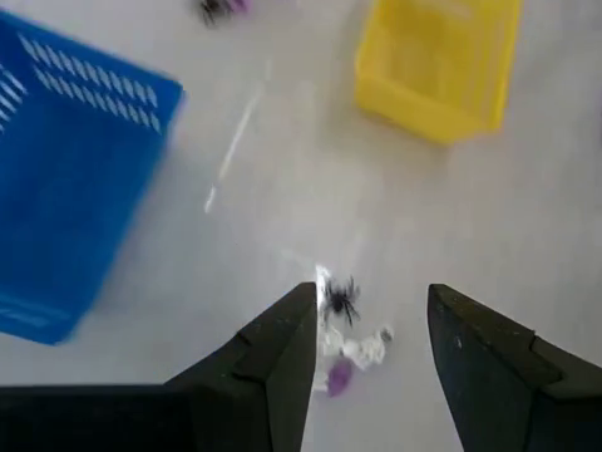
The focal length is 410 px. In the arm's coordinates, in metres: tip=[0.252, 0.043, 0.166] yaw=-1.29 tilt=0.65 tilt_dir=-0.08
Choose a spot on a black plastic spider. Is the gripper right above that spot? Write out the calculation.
Black plastic spider: pixel (340, 295)
Going straight down, the gripper lands at: (285, 321)
Error right in the image ~ 0.039 m
Error up in the image ~ 0.018 m
Image right, in the arm's axes = (cos(yaw), sin(yaw)) = (cos(-1.29), sin(-1.29)) = (0.277, -0.961)
Image up, in the arm's axes = (-sin(yaw), cos(yaw)) = (0.961, 0.277)
Move = error right * image right + error up * image up = 0.039 * (0.277, -0.961) + 0.018 * (0.961, 0.277) = (0.028, -0.032) m
Target = tip + move = (0.252, 0.043) + (0.028, -0.032) = (0.280, 0.011) m
Length of the move = sqrt(0.028**2 + (-0.032)**2) = 0.043 m
Lined up (within 0.02 m)? 0.043 >= 0.02, so no
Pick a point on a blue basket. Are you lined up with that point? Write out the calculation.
Blue basket: pixel (53, 114)
Going straight down, the gripper lands at: (285, 321)
Error right in the image ~ -0.155 m
Error up in the image ~ 0.129 m
Image right, in the arm's axes = (cos(yaw), sin(yaw)) = (cos(-1.29), sin(-1.29)) = (0.277, -0.961)
Image up, in the arm's axes = (-sin(yaw), cos(yaw)) = (0.961, 0.277)
Move = error right * image right + error up * image up = -0.155 * (0.277, -0.961) + 0.129 * (0.961, 0.277) = (0.081, 0.185) m
Target = tip + move = (0.252, 0.043) + (0.081, 0.185) = (0.333, 0.228) m
Length of the move = sqrt(0.081**2 + 0.185**2) = 0.202 m
Lined up (within 0.02 m)? 0.202 >= 0.02, so no
